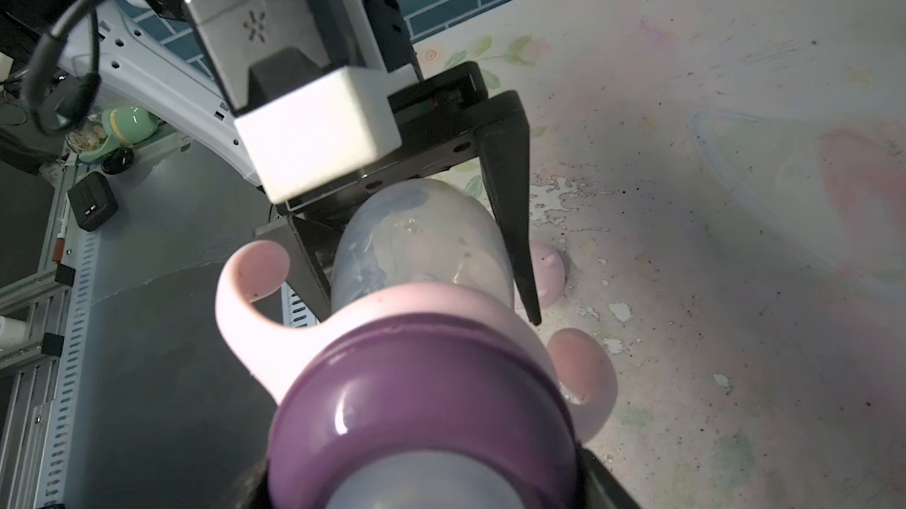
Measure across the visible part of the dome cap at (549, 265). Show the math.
Physical size: about 6.0 cm
Endpoints: (546, 243), (554, 302)
Apparent size = sqrt((554 - 546)^2 + (302 - 243)^2) = 60 px
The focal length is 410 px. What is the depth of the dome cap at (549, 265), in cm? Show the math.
Depth = focal length * physical size / apparent size = 410 * 6.0 / 60 = 41.0 cm
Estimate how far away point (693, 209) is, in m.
0.449
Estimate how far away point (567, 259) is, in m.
0.463
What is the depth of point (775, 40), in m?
0.504
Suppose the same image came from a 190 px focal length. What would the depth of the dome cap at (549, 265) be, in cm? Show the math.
Depth = focal length * physical size / apparent size = 190 * 6.0 / 60 = 19.0 cm
